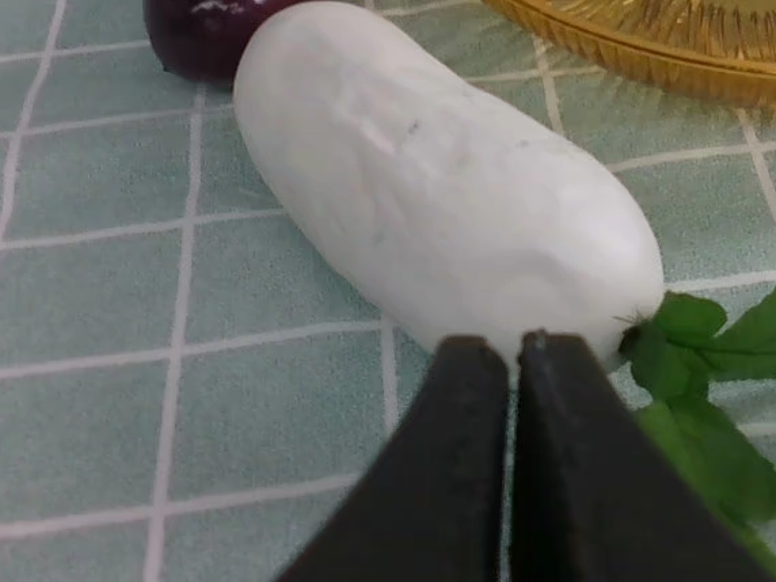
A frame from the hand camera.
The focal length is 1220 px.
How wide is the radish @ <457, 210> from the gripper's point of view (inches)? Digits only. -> 1.9
